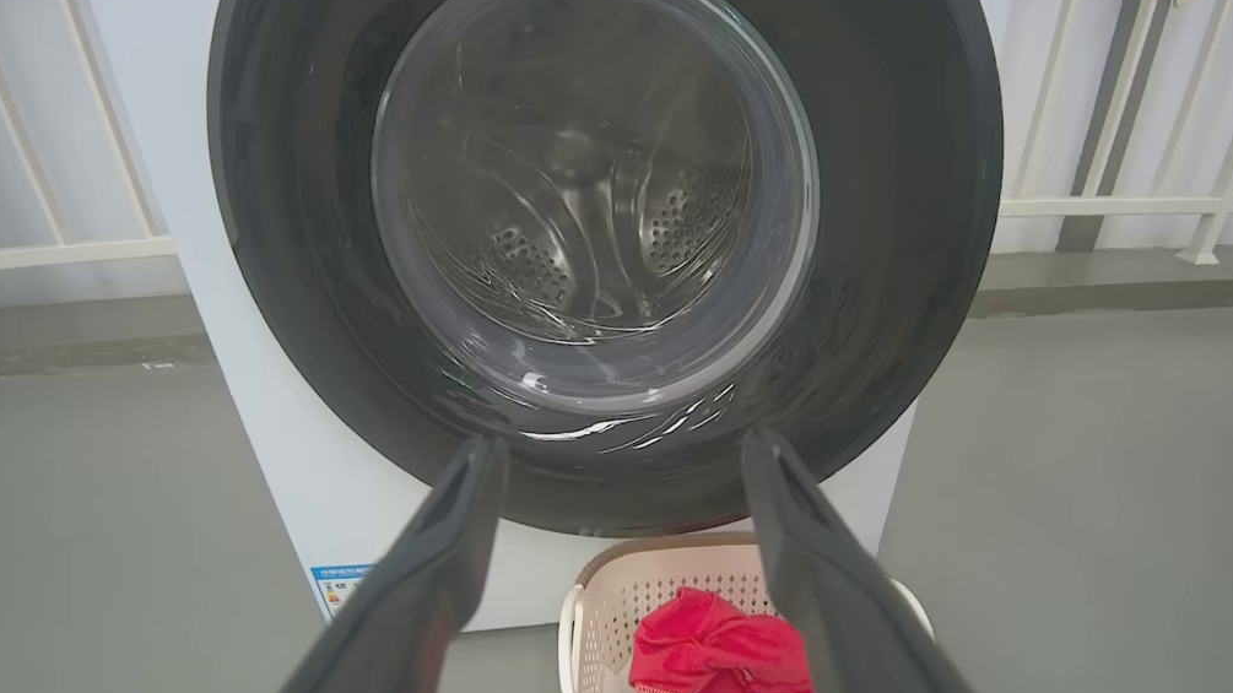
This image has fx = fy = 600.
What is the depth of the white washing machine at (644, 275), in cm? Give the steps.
Actual size ≈ 54.1 cm
Edge pixels: (187, 275), (978, 275)
Size in pixels = 978 - 187 = 791 px
Depth = focal length × actual size / size in pixels = 600 × 54.1 / 791 = 41.0 cm
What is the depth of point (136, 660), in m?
0.625
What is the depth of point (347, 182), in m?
0.399
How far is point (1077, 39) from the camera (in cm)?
124.1
